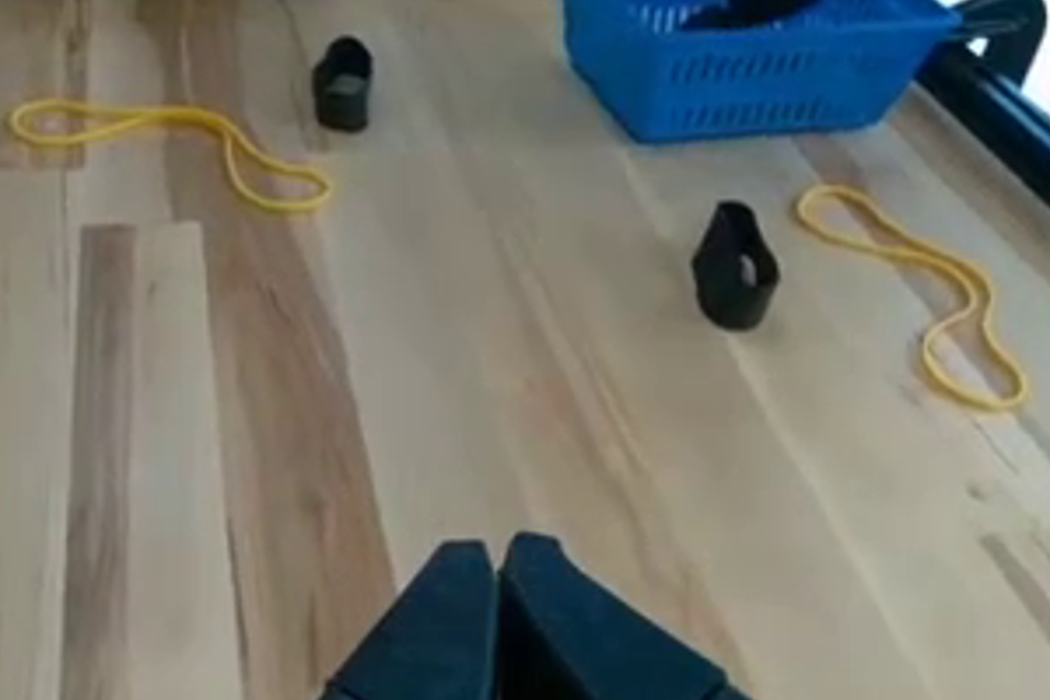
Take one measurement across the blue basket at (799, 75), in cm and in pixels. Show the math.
Real size: about 16.2 cm
Edge pixels: (565, 35), (943, 35)
Size in pixels = 943 - 565 = 378 px
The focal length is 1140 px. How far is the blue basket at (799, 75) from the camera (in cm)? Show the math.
Distance from the camera = focal length * real size / size in pixels = 1140 * 16.2 / 378 = 48.9 cm
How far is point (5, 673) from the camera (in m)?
0.28
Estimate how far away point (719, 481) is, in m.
0.35
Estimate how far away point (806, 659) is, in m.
0.30
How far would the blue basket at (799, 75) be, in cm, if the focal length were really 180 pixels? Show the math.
Distance from the camera = focal length * real size / size in pixels = 180 * 16.2 / 378 = 7.7 cm
